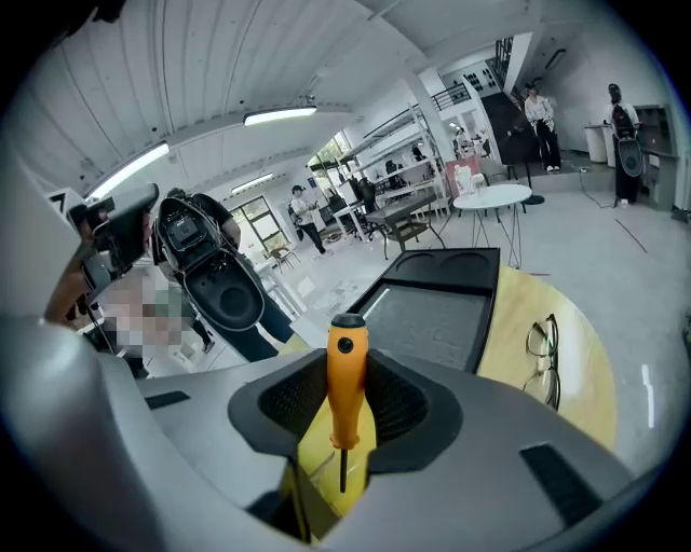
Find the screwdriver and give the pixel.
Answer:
(347, 371)

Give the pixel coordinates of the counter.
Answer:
(582,367)

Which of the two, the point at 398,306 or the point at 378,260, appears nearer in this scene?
the point at 398,306

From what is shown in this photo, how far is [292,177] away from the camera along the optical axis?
5.389m

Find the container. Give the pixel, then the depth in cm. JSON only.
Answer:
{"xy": [432, 313], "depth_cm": 19.9}

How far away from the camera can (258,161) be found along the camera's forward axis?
3.574 metres

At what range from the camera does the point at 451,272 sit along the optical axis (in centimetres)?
22.3

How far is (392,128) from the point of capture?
8.576ft

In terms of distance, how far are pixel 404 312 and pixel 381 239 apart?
2.996 metres

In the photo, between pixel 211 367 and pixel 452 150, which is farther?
pixel 452 150

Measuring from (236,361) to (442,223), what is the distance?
12.300ft

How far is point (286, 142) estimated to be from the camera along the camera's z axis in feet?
11.127

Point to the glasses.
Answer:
[543, 356]

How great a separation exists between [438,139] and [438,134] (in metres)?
0.101

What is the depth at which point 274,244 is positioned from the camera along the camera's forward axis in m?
5.623

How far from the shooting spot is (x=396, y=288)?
27.9 centimetres

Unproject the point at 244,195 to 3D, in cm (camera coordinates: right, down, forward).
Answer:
(-351.3, -262.3, 484.3)

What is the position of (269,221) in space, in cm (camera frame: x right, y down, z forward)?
(-273.5, -177.9, 539.2)

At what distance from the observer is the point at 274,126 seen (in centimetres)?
248.6

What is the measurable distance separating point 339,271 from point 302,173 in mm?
4829
